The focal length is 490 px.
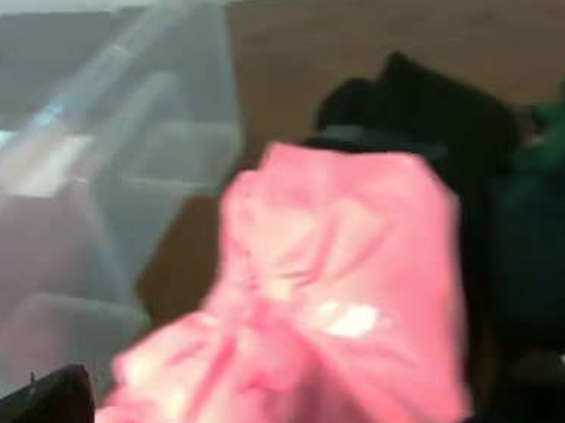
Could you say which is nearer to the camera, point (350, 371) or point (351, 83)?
point (350, 371)

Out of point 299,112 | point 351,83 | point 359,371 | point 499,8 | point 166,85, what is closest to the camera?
point 359,371

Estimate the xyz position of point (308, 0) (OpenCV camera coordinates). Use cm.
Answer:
(3.1, -24.2, 57.0)

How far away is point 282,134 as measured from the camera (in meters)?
0.39

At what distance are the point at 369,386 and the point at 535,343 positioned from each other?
7.1 centimetres

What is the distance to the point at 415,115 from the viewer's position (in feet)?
0.99

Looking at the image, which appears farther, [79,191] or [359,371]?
[79,191]

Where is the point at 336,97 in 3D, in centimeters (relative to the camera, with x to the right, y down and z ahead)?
(4.0, -8.2, 35.2)

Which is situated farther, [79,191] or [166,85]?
[166,85]

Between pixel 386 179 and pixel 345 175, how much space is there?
0.067 ft

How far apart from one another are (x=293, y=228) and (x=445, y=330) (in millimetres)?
83

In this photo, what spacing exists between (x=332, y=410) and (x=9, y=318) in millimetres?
134

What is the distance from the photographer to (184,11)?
0.26 metres

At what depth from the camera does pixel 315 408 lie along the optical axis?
19.1 cm

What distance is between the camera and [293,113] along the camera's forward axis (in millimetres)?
409

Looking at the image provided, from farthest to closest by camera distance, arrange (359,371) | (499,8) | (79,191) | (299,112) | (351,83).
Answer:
(499,8), (299,112), (351,83), (79,191), (359,371)

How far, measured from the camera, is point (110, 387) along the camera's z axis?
0.828 feet

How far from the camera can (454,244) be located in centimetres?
22.1

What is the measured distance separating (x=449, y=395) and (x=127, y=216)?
0.19 meters

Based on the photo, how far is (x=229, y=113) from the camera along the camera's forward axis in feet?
1.20

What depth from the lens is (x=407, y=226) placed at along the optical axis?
0.728 ft

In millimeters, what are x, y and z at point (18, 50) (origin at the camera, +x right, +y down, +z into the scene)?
(-203, -125, 407)

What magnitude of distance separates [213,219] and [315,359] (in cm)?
15.6
